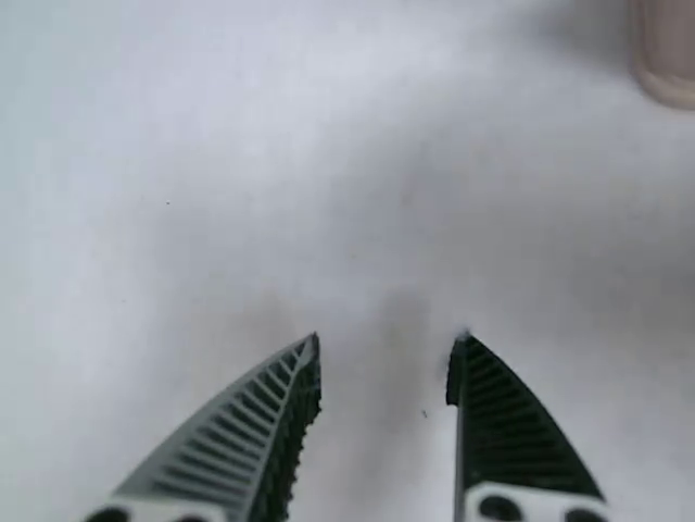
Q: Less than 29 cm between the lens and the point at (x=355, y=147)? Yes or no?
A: yes
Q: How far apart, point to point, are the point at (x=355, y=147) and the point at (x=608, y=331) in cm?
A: Around 9.1 cm.
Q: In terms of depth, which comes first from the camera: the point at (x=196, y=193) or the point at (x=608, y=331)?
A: The point at (x=608, y=331) is closest.
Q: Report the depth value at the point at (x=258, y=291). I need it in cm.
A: About 16.0 cm.
